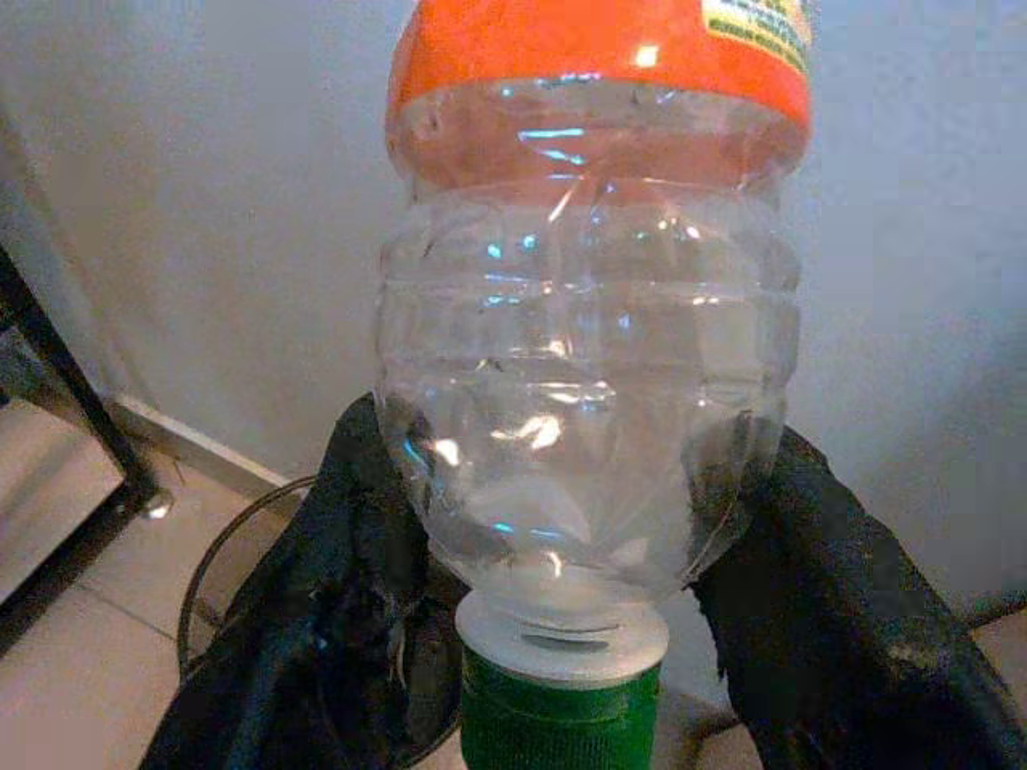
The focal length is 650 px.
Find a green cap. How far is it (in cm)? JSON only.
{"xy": [522, 725], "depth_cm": 7.6}
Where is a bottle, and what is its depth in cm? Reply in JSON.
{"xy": [589, 316], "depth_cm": 6.9}
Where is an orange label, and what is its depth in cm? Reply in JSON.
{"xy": [775, 28], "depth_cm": 6.6}
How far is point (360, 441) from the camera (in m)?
0.080
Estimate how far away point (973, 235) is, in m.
0.262
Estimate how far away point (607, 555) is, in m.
0.072
